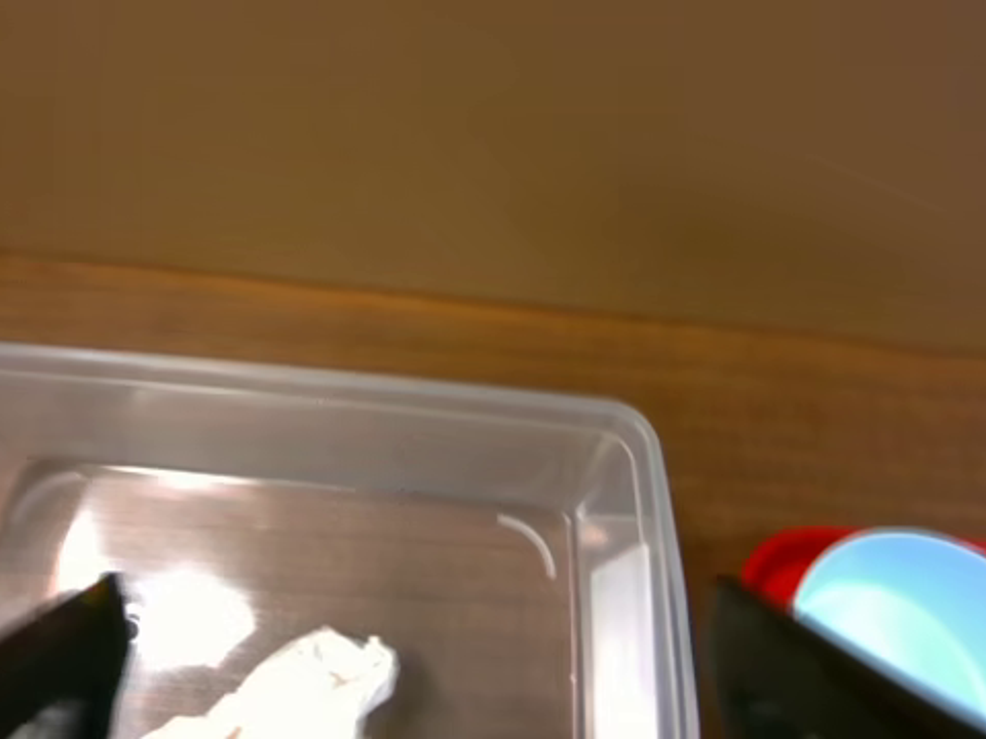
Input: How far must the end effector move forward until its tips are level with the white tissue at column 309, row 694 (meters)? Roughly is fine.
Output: ~0.10m.
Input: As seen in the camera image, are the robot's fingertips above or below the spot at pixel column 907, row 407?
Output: Below.
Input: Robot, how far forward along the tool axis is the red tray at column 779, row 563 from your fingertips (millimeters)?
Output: ~176mm.
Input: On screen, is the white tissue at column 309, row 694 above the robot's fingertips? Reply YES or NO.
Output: NO.
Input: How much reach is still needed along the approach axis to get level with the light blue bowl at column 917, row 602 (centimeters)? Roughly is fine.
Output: ~16cm.
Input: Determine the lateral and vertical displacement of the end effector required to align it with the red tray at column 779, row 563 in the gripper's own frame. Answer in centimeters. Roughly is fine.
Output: Right by 17cm, down by 15cm.
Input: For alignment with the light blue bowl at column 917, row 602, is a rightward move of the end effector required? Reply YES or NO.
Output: YES.
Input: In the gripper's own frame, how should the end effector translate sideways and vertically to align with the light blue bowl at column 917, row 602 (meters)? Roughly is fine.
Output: Right by 0.23m, down by 0.16m.
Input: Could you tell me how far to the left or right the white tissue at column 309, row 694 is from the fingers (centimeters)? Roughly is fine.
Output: Left by 4cm.
